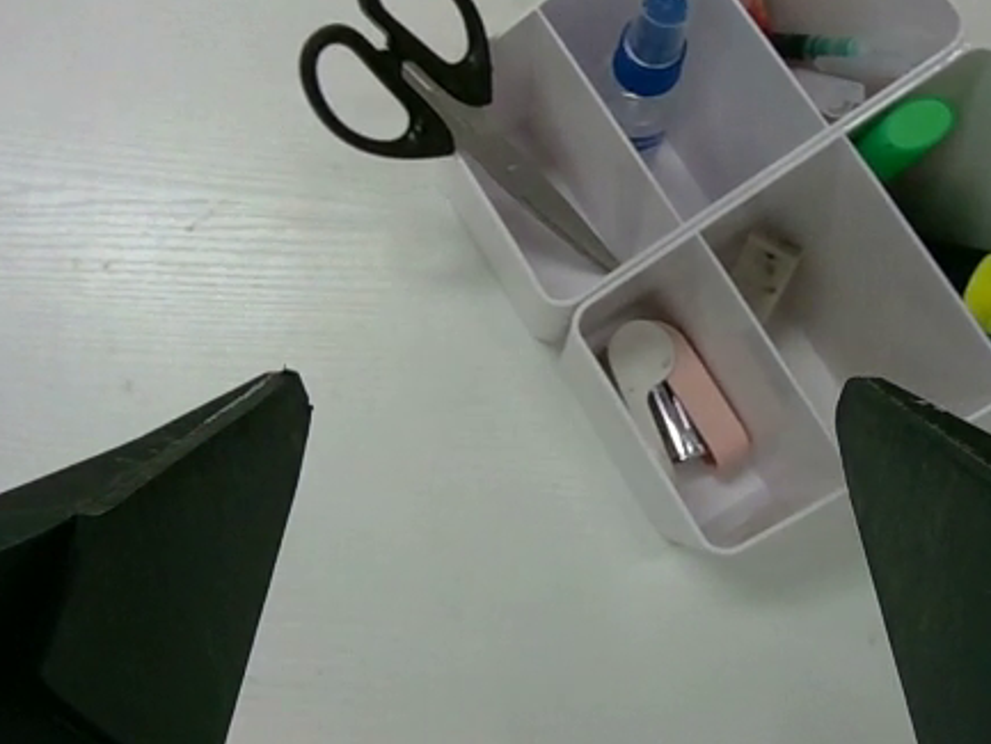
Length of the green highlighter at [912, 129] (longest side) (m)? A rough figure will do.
roughly 0.03 m
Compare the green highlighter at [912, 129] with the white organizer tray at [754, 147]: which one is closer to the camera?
the green highlighter
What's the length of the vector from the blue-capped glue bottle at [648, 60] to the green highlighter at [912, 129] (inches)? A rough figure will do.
roughly 3 in
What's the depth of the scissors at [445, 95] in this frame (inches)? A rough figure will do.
roughly 12 in
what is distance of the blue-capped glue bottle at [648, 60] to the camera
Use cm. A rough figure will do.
roughly 28 cm
